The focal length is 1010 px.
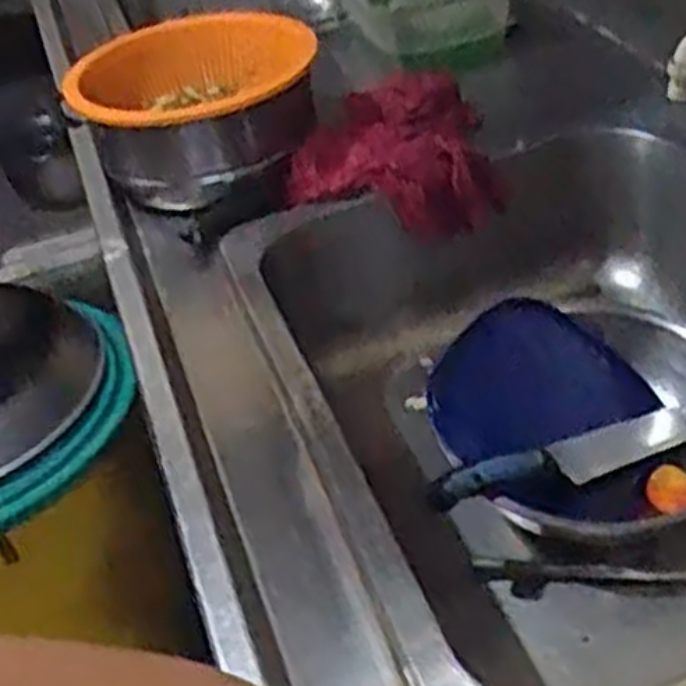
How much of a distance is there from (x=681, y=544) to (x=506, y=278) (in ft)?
1.15

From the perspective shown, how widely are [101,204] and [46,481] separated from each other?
32.3 cm

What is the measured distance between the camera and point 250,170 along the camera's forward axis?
1050 mm

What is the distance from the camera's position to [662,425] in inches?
35.95

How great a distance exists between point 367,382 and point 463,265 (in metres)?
0.16

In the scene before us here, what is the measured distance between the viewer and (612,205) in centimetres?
104.6

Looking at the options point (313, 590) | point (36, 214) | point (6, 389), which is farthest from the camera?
point (36, 214)

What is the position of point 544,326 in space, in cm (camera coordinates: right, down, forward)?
(19.5, -1.5, 96.2)

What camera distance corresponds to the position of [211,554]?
654 millimetres

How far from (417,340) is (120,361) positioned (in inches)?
14.45

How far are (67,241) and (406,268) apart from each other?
138.3 centimetres

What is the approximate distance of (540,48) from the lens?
128.1 cm

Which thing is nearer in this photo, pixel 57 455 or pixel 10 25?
pixel 57 455

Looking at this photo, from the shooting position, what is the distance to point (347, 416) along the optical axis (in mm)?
1041

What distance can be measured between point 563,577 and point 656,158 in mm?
456

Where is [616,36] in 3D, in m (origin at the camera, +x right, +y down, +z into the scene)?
(0.362, -0.405, 1.288)

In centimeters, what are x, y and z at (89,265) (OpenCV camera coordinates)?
(-54.3, -16.9, 222.5)

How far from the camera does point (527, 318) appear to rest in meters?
0.95

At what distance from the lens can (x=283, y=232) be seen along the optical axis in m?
0.98

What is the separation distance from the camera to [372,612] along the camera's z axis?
2.025ft

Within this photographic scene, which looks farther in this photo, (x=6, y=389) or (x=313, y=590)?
(x=6, y=389)

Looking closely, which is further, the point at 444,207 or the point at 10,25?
the point at 10,25

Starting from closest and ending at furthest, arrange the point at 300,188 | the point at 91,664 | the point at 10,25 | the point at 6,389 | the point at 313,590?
the point at 91,664 → the point at 313,590 → the point at 300,188 → the point at 6,389 → the point at 10,25
